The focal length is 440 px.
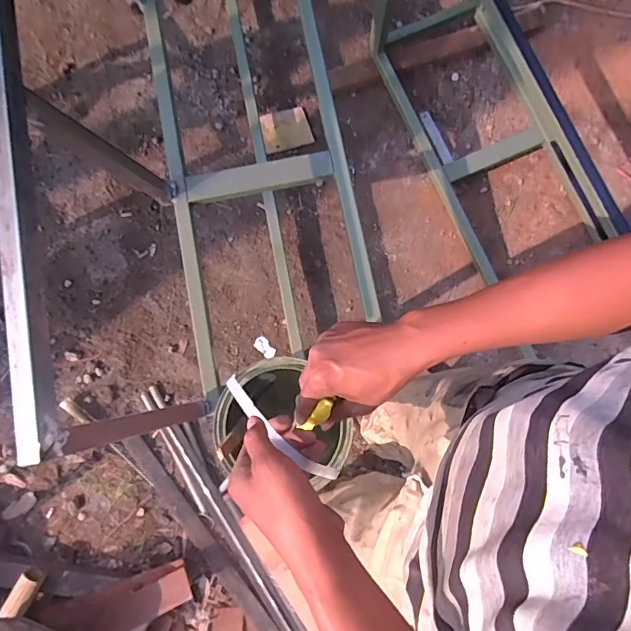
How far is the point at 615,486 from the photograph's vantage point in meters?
0.219

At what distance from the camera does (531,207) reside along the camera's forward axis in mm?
1377

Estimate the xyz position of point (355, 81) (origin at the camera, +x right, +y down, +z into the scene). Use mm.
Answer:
(127, -742, 1403)

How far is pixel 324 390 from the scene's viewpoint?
419 mm

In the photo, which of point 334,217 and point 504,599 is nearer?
point 504,599

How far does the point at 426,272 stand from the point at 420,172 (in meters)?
0.317

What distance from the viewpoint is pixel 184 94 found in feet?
4.761

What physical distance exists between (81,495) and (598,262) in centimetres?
140.7

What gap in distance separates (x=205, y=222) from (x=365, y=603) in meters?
1.261

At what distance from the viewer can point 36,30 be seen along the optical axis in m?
1.476

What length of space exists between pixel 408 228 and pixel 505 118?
47.0 cm

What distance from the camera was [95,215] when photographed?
141.1 cm

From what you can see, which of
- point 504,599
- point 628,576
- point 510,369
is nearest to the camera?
point 628,576

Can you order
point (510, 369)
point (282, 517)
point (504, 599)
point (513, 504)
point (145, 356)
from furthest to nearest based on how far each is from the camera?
1. point (145, 356)
2. point (510, 369)
3. point (282, 517)
4. point (513, 504)
5. point (504, 599)

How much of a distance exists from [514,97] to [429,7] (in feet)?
1.328

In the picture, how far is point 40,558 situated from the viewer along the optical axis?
1234 millimetres

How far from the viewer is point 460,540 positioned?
329 millimetres

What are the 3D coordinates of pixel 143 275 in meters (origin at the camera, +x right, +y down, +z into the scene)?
(-0.536, -0.125, 1.378)

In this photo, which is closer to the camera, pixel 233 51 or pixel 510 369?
pixel 510 369

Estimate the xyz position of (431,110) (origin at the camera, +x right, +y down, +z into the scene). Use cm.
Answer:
(37.7, -66.6, 143.9)

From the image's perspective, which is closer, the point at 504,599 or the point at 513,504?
the point at 504,599

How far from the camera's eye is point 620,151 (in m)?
1.380

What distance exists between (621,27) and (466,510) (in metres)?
1.729
